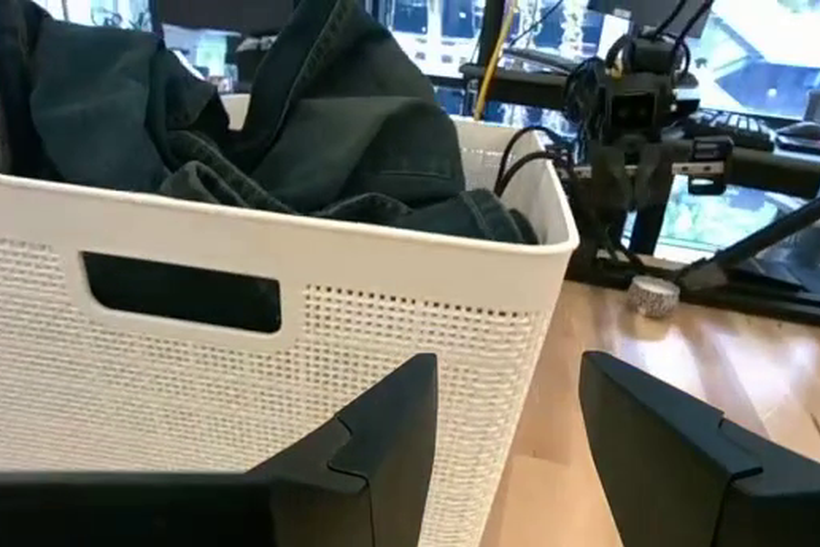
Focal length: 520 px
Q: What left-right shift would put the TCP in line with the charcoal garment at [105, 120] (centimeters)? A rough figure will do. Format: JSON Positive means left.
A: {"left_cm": 17}
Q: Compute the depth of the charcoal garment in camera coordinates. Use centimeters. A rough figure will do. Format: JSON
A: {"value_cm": 23}
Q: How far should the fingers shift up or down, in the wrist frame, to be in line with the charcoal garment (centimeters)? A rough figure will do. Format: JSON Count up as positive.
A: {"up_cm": 5}
